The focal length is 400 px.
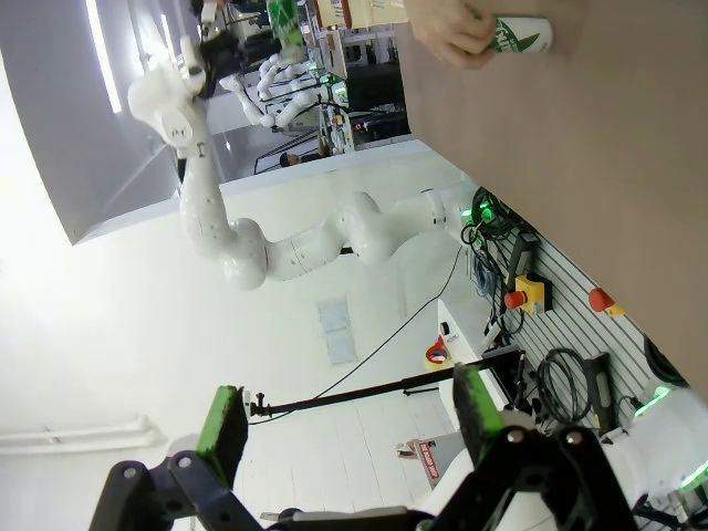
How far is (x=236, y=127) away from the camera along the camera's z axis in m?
6.641

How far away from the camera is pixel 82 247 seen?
1996 millimetres

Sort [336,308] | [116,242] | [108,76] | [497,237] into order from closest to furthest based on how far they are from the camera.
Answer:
[497,237] < [116,242] < [336,308] < [108,76]

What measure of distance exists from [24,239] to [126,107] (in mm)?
1916

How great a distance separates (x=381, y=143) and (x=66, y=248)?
9.430ft

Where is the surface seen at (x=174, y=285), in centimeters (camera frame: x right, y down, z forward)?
(-108.5, 7.9, 223.7)

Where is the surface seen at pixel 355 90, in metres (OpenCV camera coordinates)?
(0.014, -1.455, 2.941)

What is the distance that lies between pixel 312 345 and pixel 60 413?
2.462 metres

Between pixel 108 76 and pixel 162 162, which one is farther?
pixel 162 162

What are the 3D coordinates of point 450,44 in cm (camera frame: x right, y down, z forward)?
(11.4, -26.9, 40.7)

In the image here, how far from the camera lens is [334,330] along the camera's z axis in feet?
8.607

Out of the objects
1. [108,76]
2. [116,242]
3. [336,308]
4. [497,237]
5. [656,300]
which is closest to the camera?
[656,300]

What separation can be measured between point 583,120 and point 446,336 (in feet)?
3.548

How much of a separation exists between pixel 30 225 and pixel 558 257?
8.717 ft

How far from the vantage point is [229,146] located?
7360 mm

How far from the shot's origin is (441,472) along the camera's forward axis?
1.142 metres

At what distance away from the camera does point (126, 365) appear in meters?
2.499

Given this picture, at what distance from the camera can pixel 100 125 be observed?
8.534 feet

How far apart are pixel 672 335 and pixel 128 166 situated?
3.767 meters

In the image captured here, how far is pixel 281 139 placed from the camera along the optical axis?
25.077ft

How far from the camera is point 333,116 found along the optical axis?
3.321 meters

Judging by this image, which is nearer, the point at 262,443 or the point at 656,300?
the point at 656,300

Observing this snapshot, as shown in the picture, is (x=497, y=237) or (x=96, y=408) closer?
(x=497, y=237)
